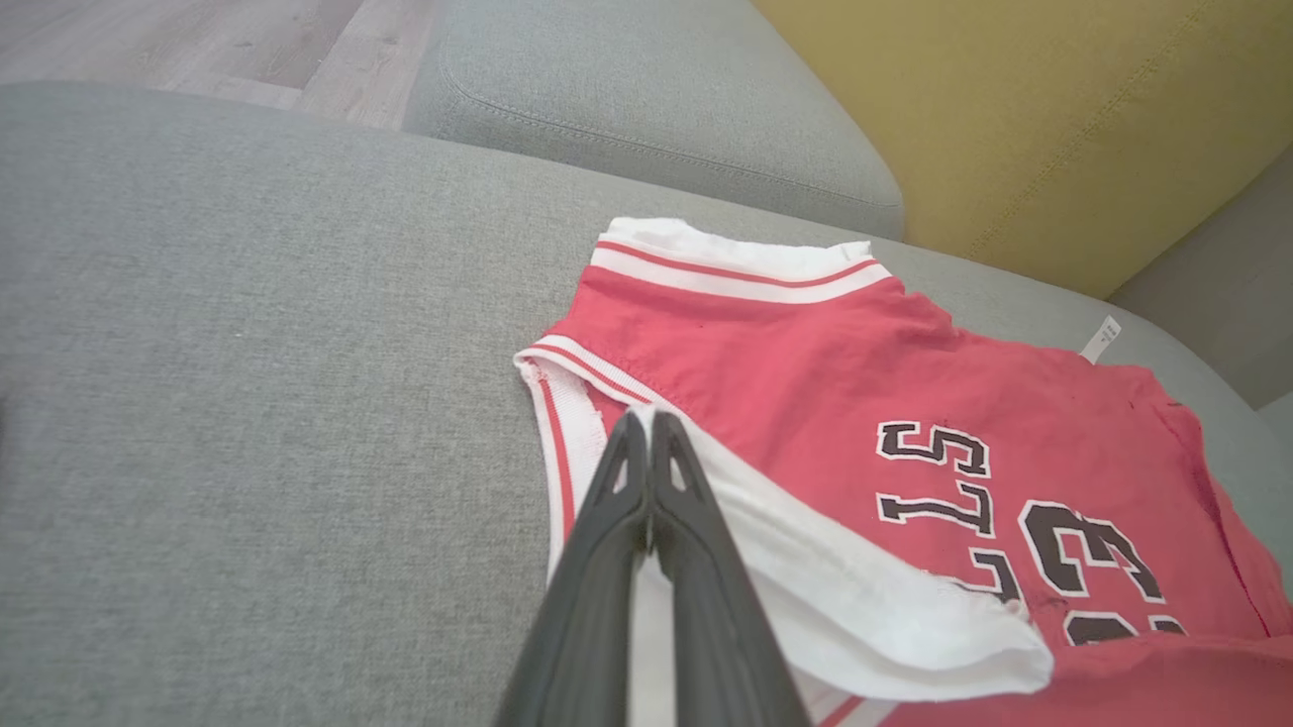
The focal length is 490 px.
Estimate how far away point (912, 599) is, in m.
0.130
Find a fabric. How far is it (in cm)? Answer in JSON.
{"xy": [658, 92], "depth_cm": 48.3}
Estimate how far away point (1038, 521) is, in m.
0.217
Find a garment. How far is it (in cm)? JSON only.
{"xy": [913, 440], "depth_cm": 22.1}
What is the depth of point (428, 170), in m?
0.265
